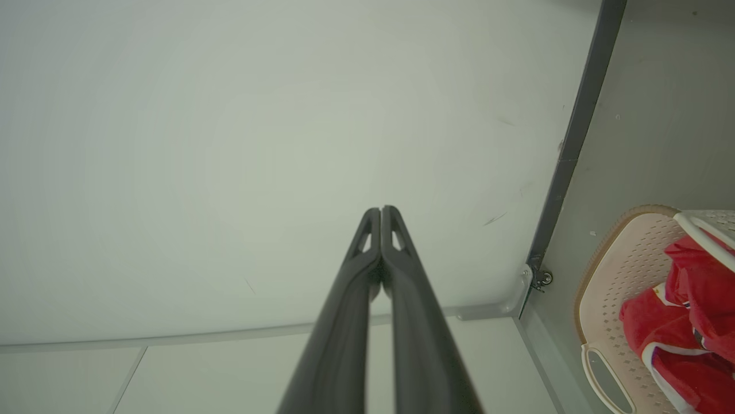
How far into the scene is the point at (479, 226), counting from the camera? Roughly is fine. 0.65m
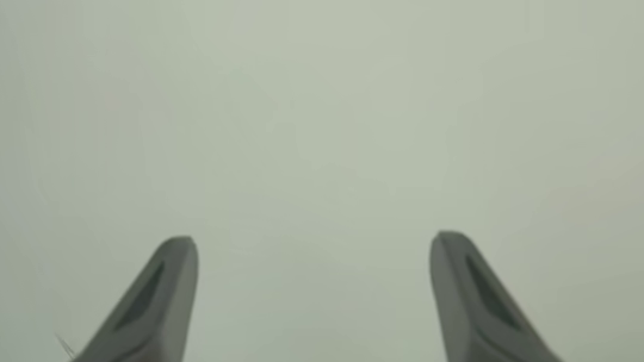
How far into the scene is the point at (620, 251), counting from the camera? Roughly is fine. 0.43m
